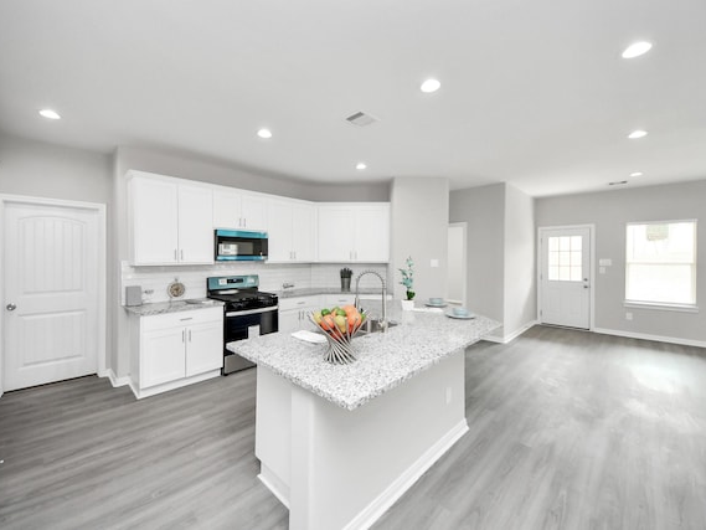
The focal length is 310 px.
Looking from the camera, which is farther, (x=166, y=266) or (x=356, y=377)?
(x=166, y=266)

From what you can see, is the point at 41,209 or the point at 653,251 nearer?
the point at 41,209

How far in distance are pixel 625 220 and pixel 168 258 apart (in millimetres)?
7283

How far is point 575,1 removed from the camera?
1.54m

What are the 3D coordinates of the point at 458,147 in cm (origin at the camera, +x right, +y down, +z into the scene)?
(116, -131, 352)

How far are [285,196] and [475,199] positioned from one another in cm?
325

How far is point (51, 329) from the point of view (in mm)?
3253

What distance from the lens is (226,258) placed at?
3826 millimetres

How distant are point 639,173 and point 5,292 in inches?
310

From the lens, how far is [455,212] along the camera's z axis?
581cm

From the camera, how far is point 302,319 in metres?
4.47

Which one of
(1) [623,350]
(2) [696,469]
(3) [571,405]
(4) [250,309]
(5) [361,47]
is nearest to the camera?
(5) [361,47]

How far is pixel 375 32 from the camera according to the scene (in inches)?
67.4

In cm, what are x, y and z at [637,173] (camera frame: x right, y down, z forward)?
(404, -131, 463)

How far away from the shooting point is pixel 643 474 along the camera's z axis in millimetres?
2154

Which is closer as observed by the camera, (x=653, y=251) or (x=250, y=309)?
(x=250, y=309)

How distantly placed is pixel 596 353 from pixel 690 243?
2.54 m

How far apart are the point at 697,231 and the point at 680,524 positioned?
532cm

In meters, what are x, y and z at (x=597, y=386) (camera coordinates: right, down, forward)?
(2.67, 1.34, 3.55)

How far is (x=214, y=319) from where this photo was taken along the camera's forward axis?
3508 millimetres

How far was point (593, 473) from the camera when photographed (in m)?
2.15

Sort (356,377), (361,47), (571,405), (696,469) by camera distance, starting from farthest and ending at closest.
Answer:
1. (571,405)
2. (696,469)
3. (361,47)
4. (356,377)

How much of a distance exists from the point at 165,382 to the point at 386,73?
3469mm
